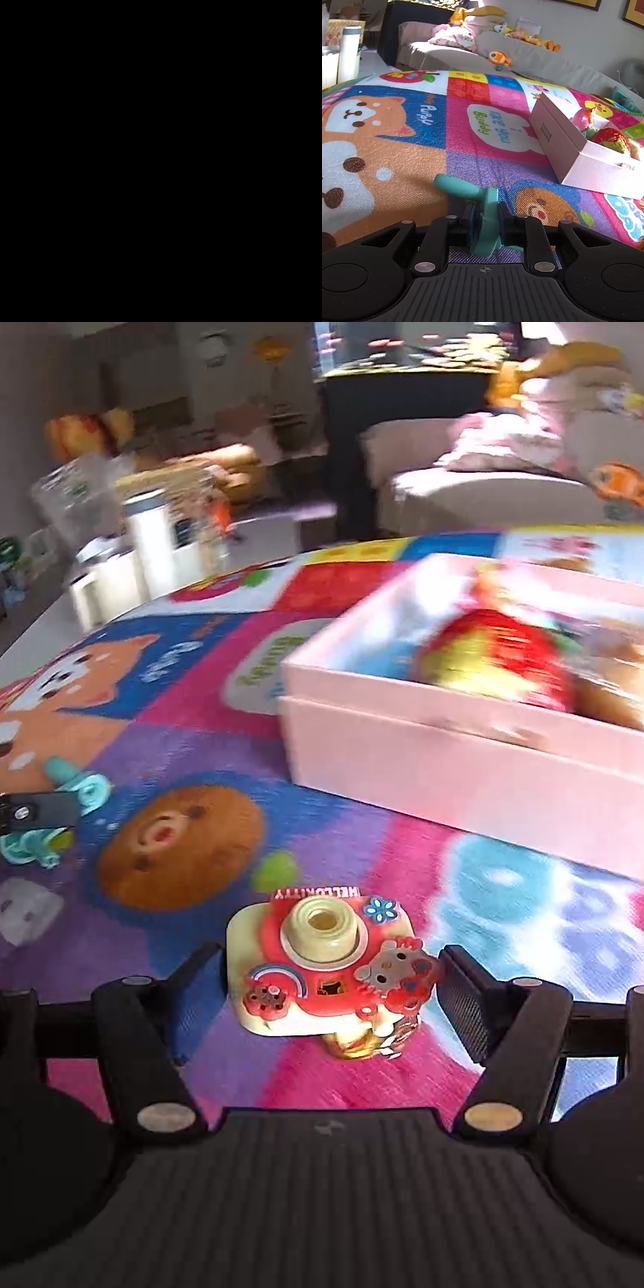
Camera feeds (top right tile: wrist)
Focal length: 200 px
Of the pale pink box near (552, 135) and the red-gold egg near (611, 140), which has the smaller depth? red-gold egg
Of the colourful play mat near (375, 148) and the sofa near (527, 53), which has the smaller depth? colourful play mat
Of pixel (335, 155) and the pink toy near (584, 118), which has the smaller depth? pixel (335, 155)
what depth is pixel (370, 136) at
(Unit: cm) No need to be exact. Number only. 20
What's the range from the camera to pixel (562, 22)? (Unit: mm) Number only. 1299
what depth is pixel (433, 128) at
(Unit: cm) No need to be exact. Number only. 26
